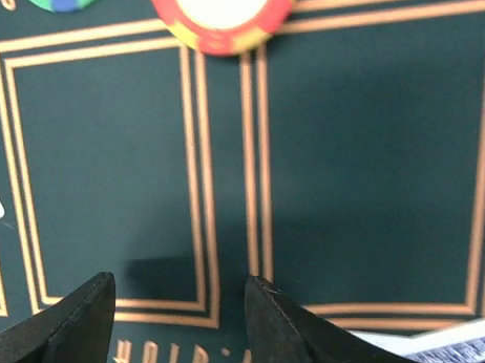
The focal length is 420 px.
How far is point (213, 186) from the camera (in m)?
0.14
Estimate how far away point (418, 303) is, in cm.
13.9
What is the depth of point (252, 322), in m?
0.14
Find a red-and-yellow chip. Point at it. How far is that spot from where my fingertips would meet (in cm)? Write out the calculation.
Where the fingertips would meet: at (180, 284), depth ≈ 14.9 cm
Red-and-yellow chip: at (217, 18), depth ≈ 11.3 cm
Ahead = object depth - fingertip depth = 11.3 - 14.9 = -3.6 cm
Right of the fingertips ≈ 1.1 cm
Down from the fingertips ≈ -7.8 cm
Distance = sqrt(ahead^2 + right^2 + down^2) = sqrt((-3.6)^2 + 1.1^2 + (-7.8)^2) = 8.7 cm
